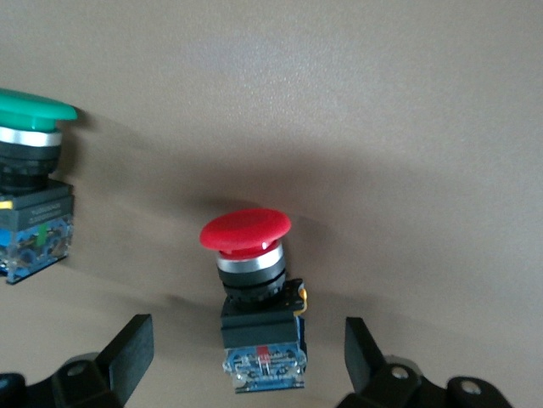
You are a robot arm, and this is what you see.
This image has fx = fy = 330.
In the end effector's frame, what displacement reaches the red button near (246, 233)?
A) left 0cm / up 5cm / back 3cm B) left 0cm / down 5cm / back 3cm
A

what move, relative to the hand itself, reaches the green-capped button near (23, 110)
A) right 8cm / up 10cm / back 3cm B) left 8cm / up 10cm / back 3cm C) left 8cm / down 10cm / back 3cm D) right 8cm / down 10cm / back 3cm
B

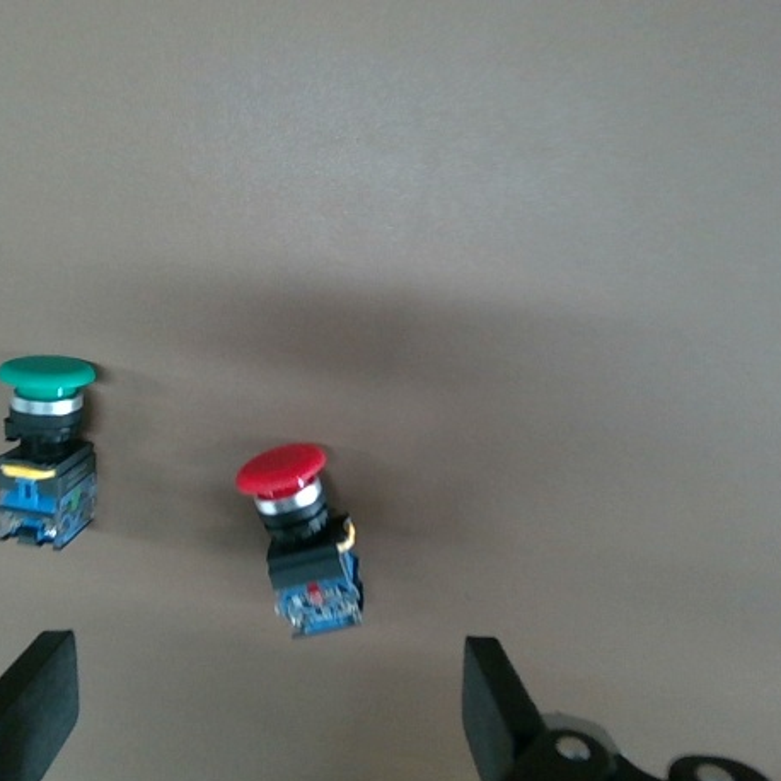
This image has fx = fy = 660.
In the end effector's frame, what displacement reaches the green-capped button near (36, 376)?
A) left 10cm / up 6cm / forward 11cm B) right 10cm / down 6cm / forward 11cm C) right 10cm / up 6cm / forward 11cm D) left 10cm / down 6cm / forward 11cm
A

